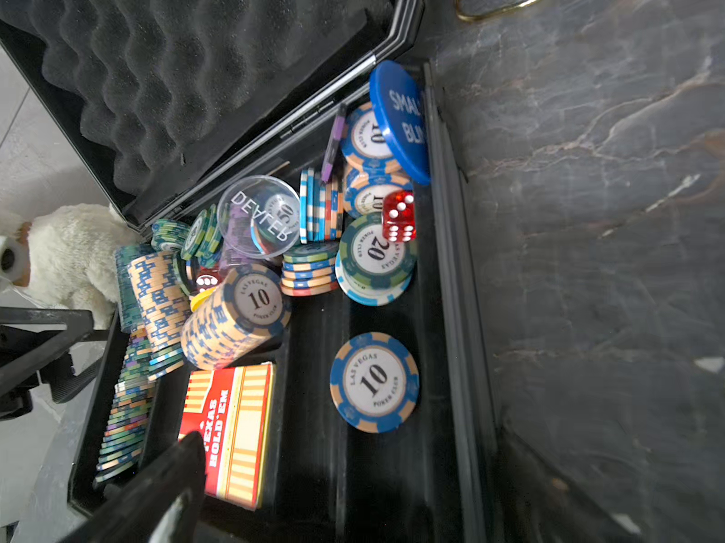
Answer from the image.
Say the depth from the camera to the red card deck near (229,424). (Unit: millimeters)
175mm
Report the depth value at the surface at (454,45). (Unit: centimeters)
20.0cm
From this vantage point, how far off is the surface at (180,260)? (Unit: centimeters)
23.5cm
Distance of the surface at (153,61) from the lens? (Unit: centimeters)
22.0cm
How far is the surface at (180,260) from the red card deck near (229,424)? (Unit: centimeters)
12.6cm
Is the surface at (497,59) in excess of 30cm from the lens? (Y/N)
N
